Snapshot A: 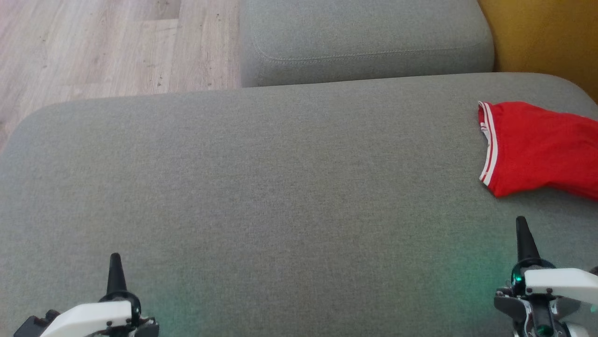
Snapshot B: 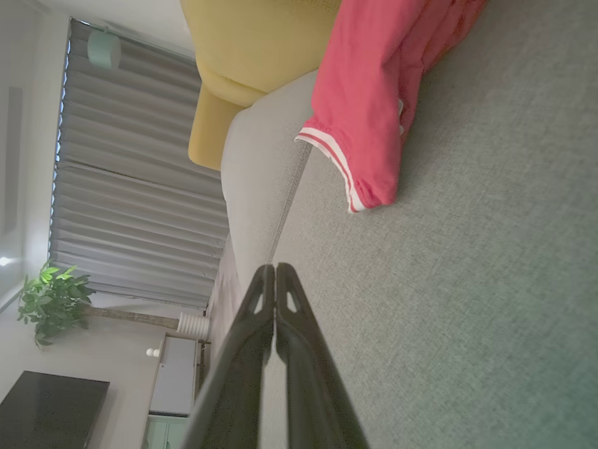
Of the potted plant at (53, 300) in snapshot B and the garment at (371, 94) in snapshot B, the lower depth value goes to the garment.
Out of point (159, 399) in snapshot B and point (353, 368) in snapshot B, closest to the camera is point (353, 368) in snapshot B.
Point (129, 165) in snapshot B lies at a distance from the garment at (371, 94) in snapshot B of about 12.8 ft.
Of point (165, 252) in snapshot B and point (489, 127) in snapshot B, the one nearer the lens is point (489, 127) in snapshot B.
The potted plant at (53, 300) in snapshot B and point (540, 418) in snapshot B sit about 12.5 ft from each other.
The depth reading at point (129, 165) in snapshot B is 11.3 ft.
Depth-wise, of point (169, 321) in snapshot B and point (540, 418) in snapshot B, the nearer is point (540, 418) in snapshot B.
